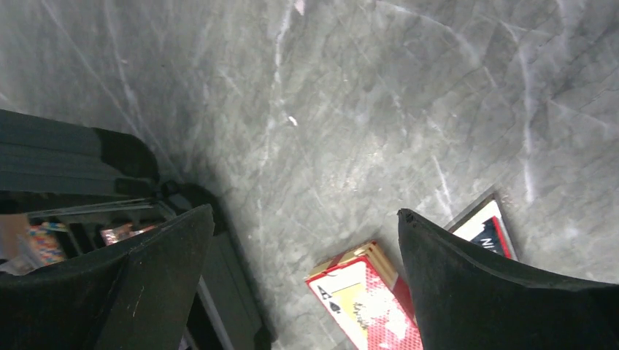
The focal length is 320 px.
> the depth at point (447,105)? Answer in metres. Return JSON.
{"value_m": 0.177}
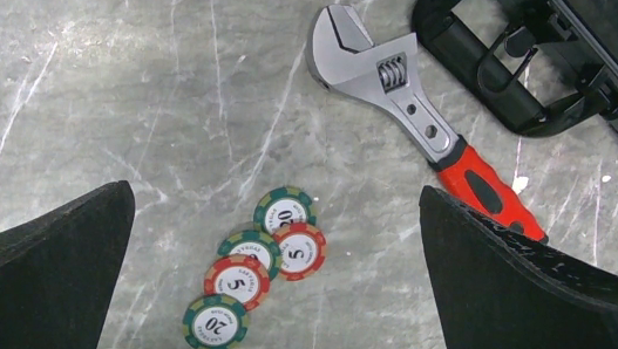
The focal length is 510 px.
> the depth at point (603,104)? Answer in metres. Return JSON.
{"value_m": 0.324}
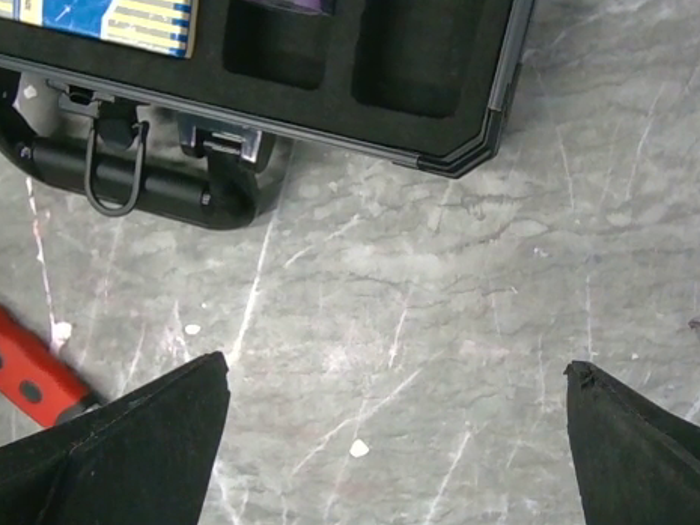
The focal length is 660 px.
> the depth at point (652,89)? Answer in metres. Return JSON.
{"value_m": 0.262}
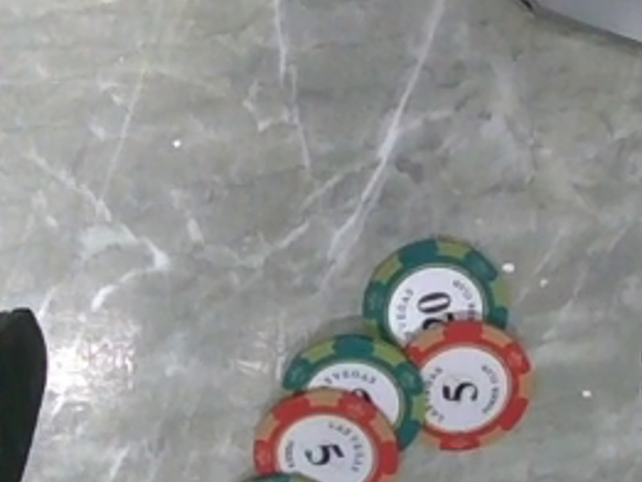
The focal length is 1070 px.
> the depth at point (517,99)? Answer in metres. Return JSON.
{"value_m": 0.281}
